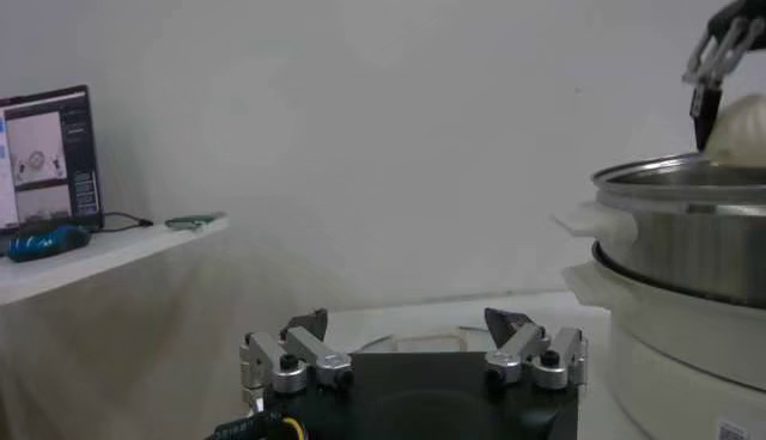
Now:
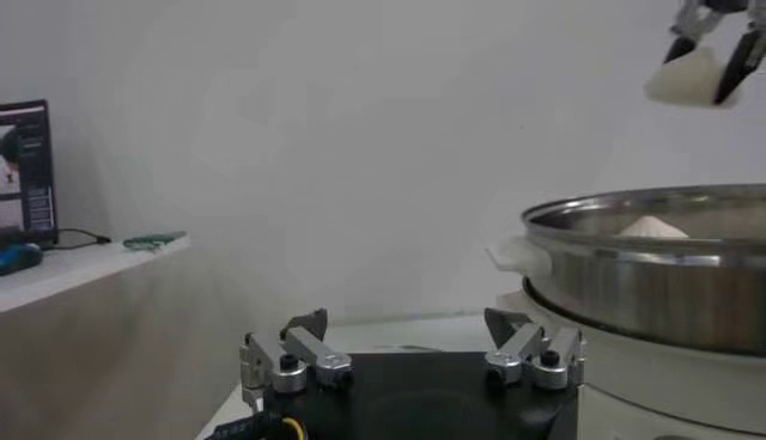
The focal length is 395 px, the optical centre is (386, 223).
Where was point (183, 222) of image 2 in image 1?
[223, 203]
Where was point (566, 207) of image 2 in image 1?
[644, 169]
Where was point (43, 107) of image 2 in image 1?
[84, 92]
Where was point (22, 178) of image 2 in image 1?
[67, 164]
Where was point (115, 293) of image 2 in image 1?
[160, 276]
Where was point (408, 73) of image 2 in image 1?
[450, 35]
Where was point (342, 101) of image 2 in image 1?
[380, 69]
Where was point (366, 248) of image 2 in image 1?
[408, 224]
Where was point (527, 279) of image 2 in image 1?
[598, 249]
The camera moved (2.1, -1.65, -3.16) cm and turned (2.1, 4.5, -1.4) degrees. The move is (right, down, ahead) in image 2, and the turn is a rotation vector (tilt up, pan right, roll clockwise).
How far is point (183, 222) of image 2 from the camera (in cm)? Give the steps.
Same point in image 1: (223, 203)
Lens distortion: small
Corrected for the turn = (223, 203) rotated by (-2.1, -4.5, 1.4) degrees = (186, 213)
Parallax in y = 213 − 222 = -9 px, too small to triangulate
Depth by eye ≈ 75.0 cm
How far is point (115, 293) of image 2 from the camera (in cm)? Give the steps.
Same point in image 1: (160, 276)
Lens distortion: small
Corrected for the turn = (160, 276) rotated by (-2.1, -4.5, 1.4) degrees = (114, 288)
Parallax in y = 288 − 293 = -5 px, too small to triangulate
Depth by eye ≈ 78.8 cm
